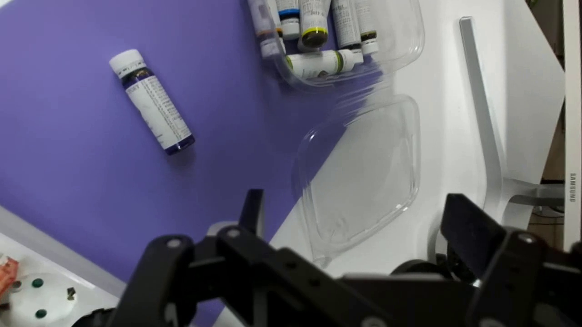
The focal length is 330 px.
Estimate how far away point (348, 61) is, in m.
0.330
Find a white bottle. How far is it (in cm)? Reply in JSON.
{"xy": [322, 64], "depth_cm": 31.5}
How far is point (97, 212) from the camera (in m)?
0.236
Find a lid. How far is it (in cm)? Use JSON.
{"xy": [356, 176], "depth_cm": 37.1}
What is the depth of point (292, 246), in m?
0.324
